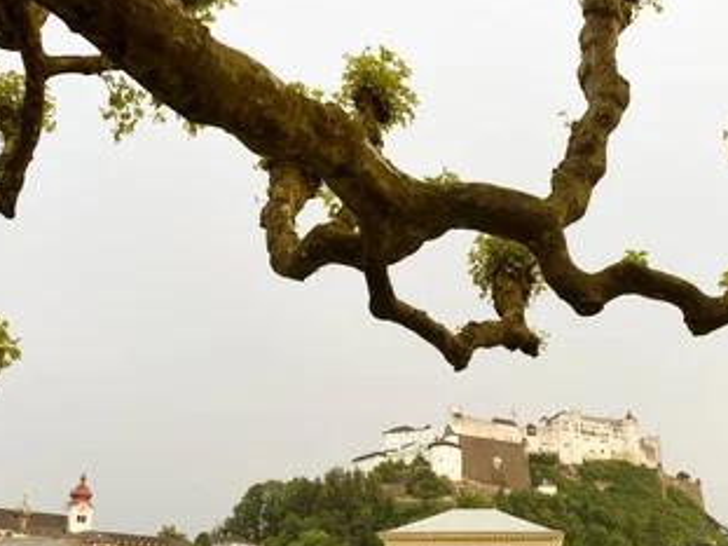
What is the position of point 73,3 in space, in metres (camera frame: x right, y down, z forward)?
(-1.18, -1.10, 4.40)

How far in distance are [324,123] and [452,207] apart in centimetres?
101

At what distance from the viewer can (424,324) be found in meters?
8.26

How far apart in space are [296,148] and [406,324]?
302cm

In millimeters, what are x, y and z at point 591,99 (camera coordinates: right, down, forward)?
(1811, -1378, 8049)

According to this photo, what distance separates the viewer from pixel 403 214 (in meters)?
6.02

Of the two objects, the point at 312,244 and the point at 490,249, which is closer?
the point at 312,244

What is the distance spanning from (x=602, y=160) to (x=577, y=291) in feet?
3.73

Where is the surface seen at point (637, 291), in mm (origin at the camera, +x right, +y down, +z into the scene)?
(2098, 139, 7615)

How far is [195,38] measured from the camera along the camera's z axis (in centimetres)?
475

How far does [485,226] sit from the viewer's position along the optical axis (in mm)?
6226

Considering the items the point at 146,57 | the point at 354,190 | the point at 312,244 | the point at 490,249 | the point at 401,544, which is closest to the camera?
the point at 146,57

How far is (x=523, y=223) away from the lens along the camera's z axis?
628 centimetres

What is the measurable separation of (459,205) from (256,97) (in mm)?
1499

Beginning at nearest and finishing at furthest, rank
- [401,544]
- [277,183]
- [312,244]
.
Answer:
[312,244]
[277,183]
[401,544]

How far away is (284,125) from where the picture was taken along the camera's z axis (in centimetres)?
520

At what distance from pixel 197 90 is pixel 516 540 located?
72.8 m

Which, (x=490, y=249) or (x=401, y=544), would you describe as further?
(x=401, y=544)

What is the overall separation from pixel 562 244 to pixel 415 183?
124 centimetres

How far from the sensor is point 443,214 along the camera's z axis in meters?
6.02

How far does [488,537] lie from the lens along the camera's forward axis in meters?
73.8

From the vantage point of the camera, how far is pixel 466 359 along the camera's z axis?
865 cm

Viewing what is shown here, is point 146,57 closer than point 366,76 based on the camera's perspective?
Yes
